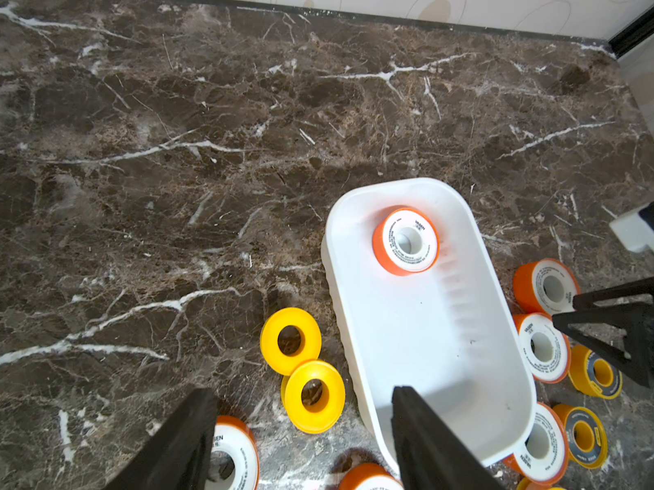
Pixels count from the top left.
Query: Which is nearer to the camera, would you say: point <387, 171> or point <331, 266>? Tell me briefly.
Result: It's point <331, 266>.
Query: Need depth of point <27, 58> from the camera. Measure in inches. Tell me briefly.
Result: 11 inches, roughly.
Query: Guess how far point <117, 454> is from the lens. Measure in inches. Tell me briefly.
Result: Point <117, 454> sits about 9 inches away.
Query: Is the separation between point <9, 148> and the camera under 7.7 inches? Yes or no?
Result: no
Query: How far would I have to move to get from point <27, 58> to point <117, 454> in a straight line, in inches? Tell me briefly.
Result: About 16 inches apart.
